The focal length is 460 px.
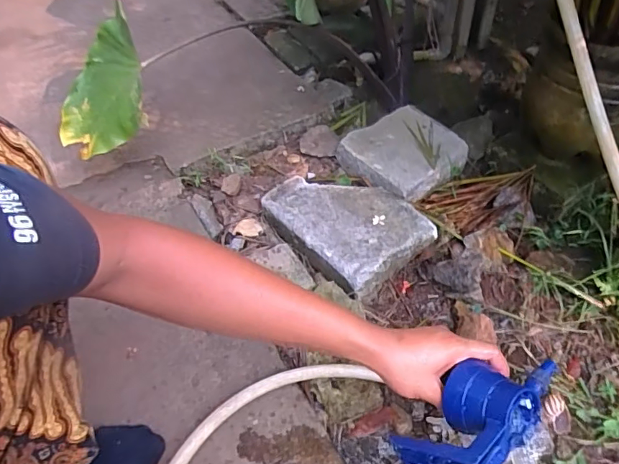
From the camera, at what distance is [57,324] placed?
466 mm

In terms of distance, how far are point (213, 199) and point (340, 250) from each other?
0.31 m

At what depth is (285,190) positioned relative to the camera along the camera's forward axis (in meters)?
0.88

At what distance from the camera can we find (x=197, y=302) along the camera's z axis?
16.13 inches

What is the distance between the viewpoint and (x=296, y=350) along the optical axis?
726mm

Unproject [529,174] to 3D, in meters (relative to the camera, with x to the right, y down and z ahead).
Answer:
(0.425, -0.112, 0.859)

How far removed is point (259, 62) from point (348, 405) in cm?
92.7

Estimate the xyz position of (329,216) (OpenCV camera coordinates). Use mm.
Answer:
(38, -28, 829)

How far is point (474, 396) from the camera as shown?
0.44 m

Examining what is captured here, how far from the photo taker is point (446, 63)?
1166 mm

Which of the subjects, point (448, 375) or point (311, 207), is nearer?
point (448, 375)

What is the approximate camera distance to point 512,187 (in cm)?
87.4

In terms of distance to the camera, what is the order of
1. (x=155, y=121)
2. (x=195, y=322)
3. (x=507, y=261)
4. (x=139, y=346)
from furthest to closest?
(x=155, y=121) > (x=507, y=261) > (x=139, y=346) > (x=195, y=322)

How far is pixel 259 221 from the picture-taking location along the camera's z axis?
907 mm

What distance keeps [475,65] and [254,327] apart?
3.297 ft

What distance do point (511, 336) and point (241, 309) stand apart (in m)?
0.51

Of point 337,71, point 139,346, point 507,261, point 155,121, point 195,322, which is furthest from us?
point 337,71

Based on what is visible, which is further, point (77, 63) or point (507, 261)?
point (77, 63)

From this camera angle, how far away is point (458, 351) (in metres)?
0.47

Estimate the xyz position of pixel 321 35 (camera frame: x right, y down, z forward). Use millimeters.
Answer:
(35, -538, 1260)

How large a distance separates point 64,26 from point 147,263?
1.40 meters

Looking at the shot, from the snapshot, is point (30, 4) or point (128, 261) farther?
point (30, 4)

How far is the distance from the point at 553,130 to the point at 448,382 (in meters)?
0.60
